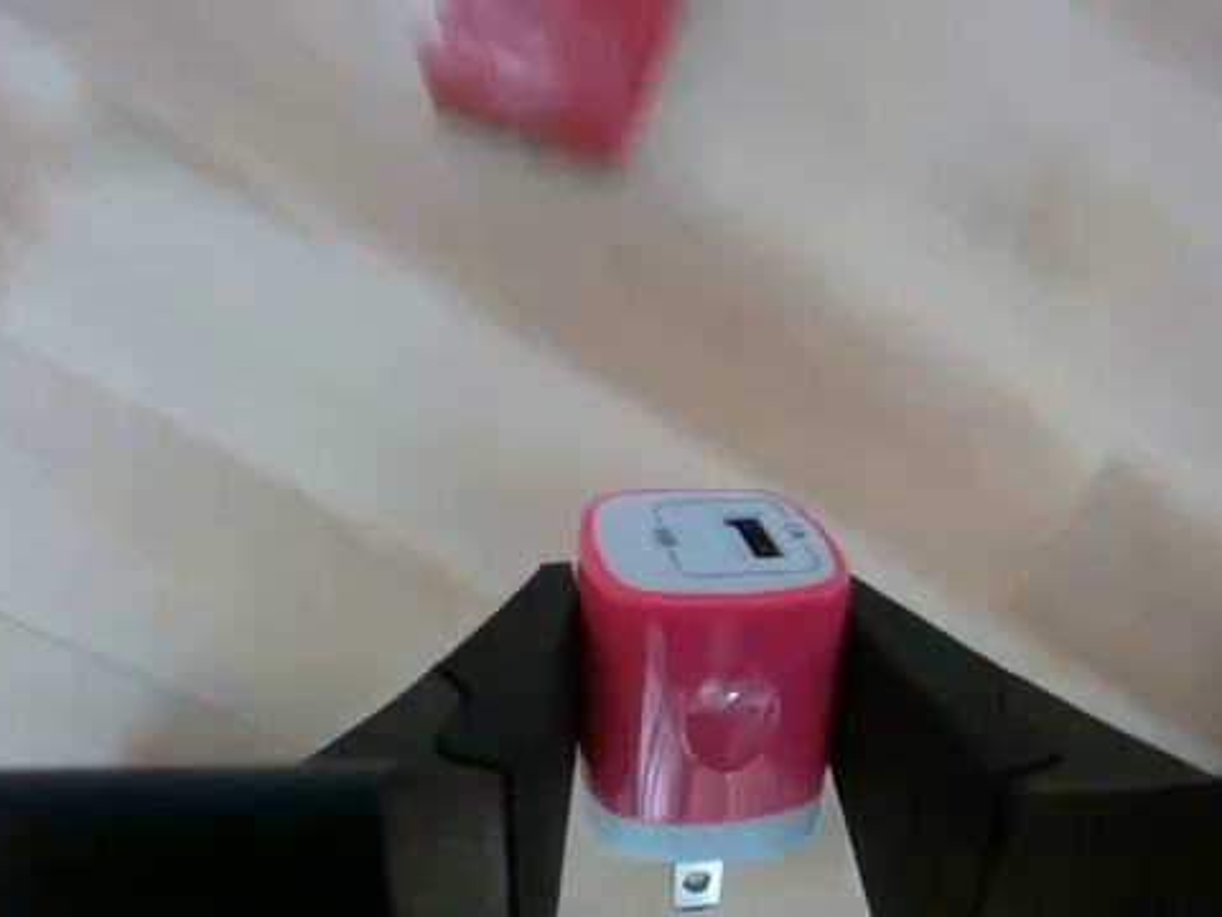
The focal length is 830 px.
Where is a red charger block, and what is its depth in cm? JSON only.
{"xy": [709, 571], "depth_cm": 8.6}
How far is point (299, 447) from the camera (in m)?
0.148
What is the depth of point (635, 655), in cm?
8.3
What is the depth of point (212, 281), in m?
0.142
